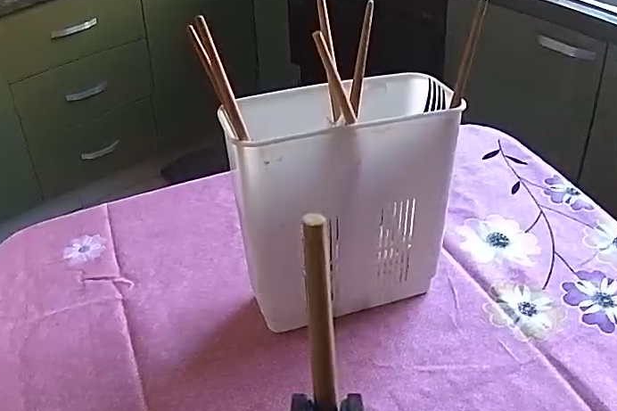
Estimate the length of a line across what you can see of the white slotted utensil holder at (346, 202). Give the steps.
True size ≈ 13.6 cm
Opposite edges: (240, 219), (450, 179)
Size in pixels = sqrt((450 - 240)^2 + (219 - 179)^2) = 214 px
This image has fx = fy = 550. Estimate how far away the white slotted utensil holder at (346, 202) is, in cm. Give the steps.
Distance = focal length * true size / size in pixels = 550 * 13.6 / 214 = 35.0 cm
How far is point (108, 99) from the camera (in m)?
1.630
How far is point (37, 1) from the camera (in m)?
1.298
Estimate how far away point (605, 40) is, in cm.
81.2
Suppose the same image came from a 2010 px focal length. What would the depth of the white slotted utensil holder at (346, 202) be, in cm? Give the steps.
Distance = focal length * true size / size in pixels = 2010 * 13.6 / 214 = 127.7 cm
